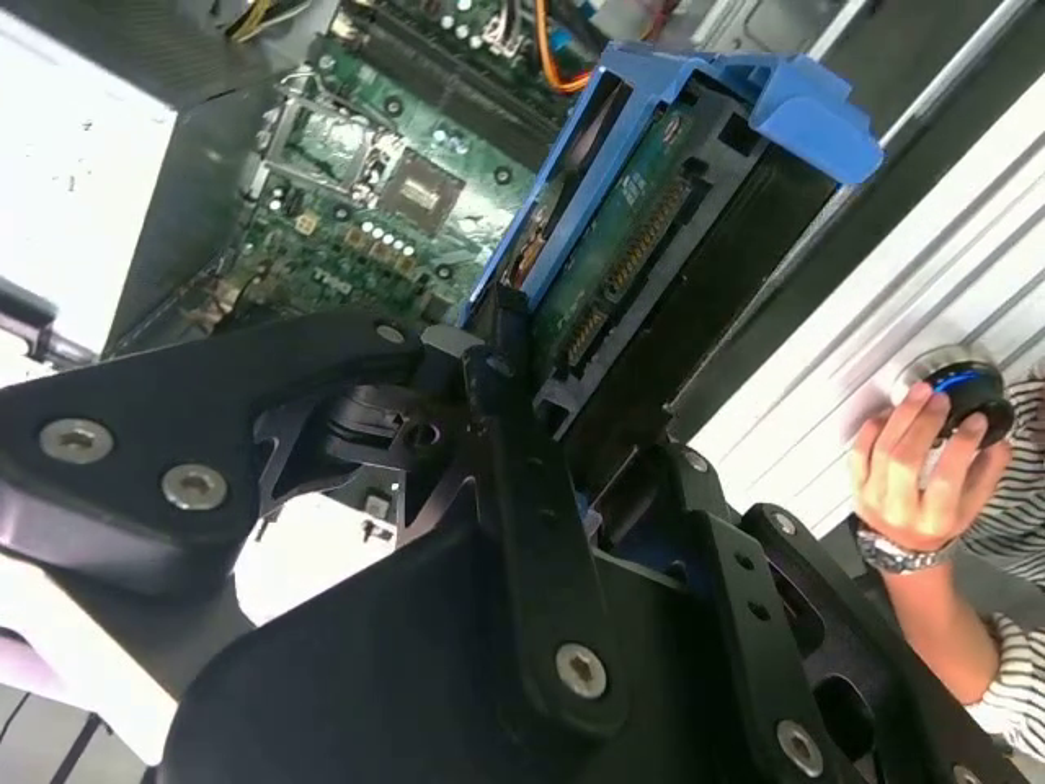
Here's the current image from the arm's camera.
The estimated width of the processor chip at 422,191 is 4.1 cm.
